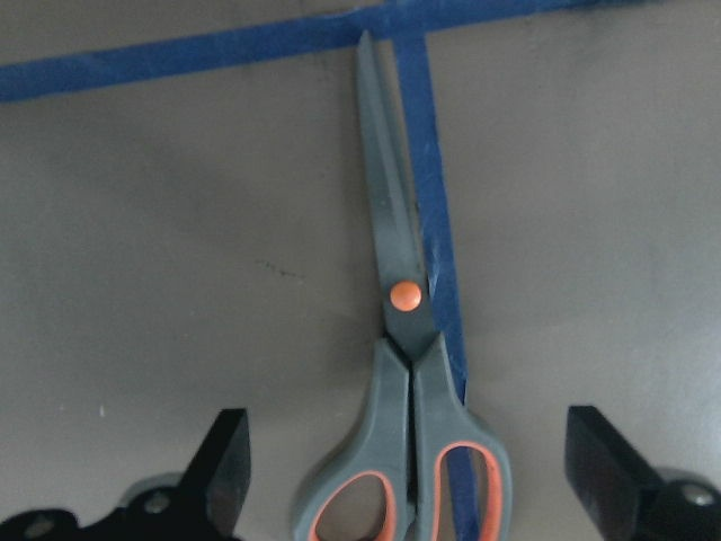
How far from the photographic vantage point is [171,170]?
0.547 feet

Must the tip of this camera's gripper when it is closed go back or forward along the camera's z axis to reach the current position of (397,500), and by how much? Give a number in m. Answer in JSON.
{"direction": "forward", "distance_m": 0.027}

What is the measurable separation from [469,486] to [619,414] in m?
0.063

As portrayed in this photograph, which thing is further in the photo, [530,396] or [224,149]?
[530,396]

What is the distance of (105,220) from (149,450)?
8.3 centimetres

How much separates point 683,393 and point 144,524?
191mm

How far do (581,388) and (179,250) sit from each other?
0.152 m

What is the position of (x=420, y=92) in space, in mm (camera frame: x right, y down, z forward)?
(18, -56, 167)

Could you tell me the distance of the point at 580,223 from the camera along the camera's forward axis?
0.593 ft

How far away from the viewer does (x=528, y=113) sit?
172 millimetres

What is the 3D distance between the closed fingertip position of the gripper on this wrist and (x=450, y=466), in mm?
40

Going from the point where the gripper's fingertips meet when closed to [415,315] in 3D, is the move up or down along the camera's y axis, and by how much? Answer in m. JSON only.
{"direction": "up", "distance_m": 0.043}

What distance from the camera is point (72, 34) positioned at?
0.510 feet

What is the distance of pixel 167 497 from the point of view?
0.104m

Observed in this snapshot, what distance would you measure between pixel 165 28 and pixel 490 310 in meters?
0.139

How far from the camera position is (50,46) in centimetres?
15.6

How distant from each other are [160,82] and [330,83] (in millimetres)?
53

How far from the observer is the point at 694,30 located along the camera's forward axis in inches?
6.71

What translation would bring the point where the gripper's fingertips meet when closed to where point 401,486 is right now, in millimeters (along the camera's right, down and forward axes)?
(1, 19, 25)

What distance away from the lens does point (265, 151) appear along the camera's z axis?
168 millimetres

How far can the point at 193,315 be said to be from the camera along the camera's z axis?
0.581 feet

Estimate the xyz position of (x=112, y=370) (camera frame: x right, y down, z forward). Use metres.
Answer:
(-0.087, 0.035, 0.179)

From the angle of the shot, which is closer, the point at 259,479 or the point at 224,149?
the point at 224,149

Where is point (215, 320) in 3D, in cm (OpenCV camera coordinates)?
(-5.1, 1.8, 17.8)
